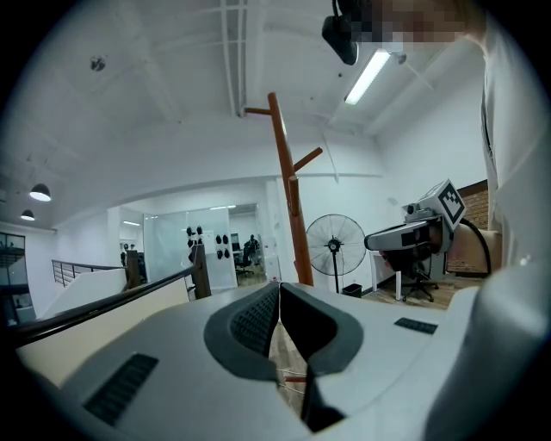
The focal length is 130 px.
the coat rack @ 291,197 observed depth = 0.25m
camera range to the spot at pixel 380,152 = 2.32m
sensor-to-spot at pixel 368,182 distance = 2.18m
the spot at pixel 172,176 or the spot at pixel 263,216 farther away = the spot at pixel 263,216
depth of the spot at pixel 306,176 = 2.00m
the spot at pixel 244,209 behind the spot at pixel 290,120 (depth) = 4.12m
point-to-point distance the spot at pixel 263,216–the coat rack @ 291,197 = 3.51m
